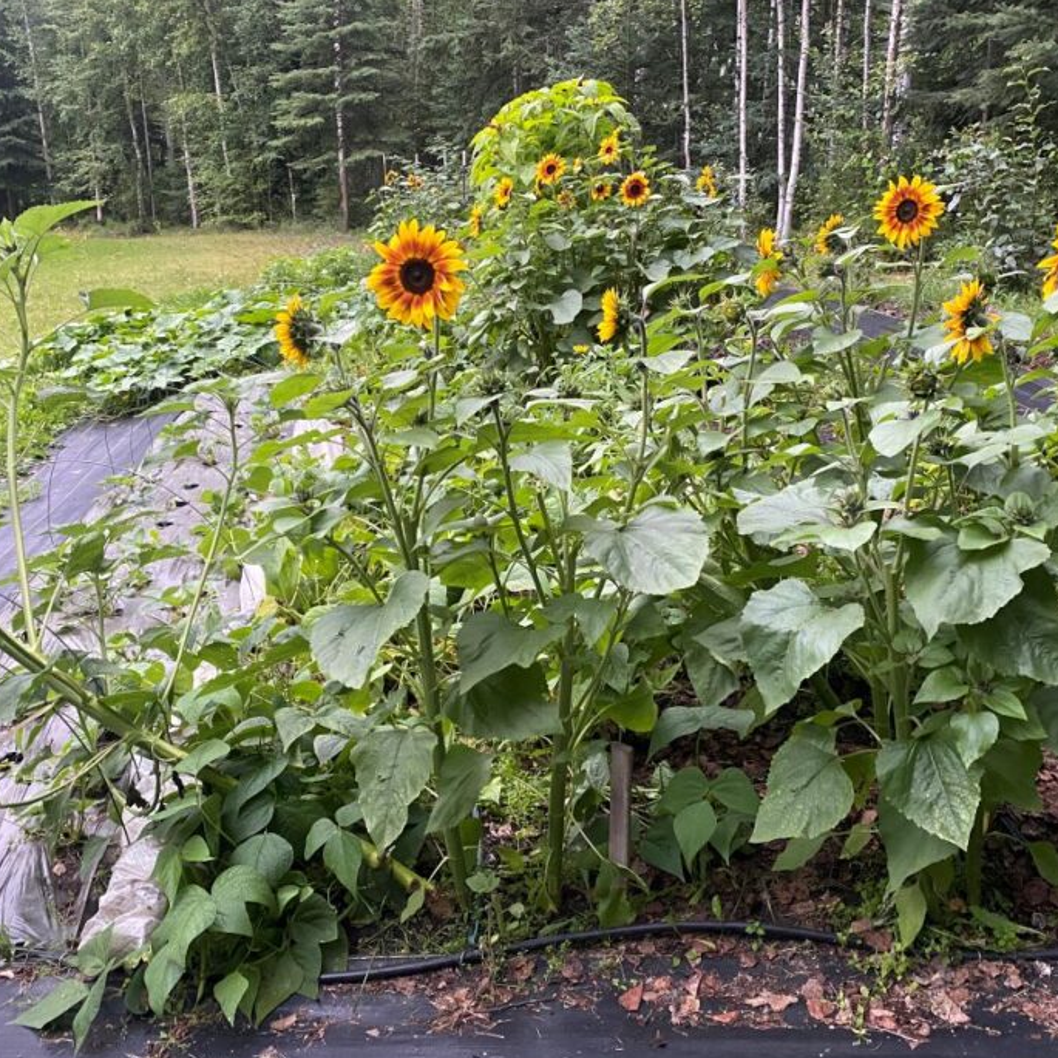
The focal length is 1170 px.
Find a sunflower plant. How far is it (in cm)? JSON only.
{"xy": [953, 552], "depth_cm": 176.4}
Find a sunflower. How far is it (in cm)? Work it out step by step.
Location: (417, 275)
Edges: (417, 221), (419, 328)
Apparent size = sqrt((419 - 417)^2 + (328 - 221)^2) = 107 px
Actual size: about 17.2 cm
Distance = focal length * actual size / apparent size = 1170 * 17.2 / 107 = 188.1 cm
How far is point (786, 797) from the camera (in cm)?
189.0
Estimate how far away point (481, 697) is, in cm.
189.9
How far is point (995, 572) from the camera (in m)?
1.691
